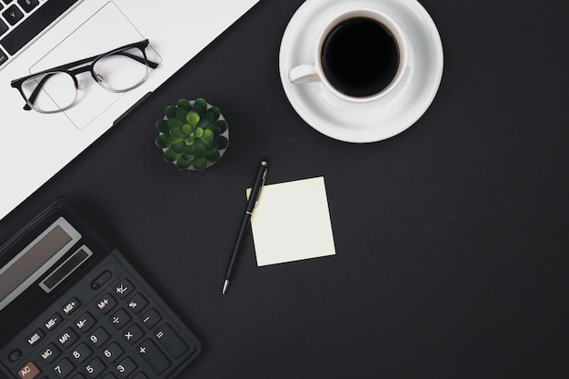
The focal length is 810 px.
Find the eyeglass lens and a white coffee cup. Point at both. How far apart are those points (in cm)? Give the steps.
Eyeglass lens: pixel (121, 70), depth: about 78.2 cm
White coffee cup: pixel (361, 45), depth: about 75.0 cm
Difference in the image plane: about 23.0 cm
Depth difference = 78.2 - 75.0 = 3.2 cm
Total distance = sqrt(difference in the image plane^2 + depth difference^2) = sqrt(23.0^2 + 3.2^2) = 23.2 cm
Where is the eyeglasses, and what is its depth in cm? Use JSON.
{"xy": [100, 68], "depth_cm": 78.3}
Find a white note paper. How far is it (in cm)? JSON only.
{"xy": [292, 222], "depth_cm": 79.9}
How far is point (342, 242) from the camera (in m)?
0.800
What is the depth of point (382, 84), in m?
0.749
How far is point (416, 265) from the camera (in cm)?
80.0
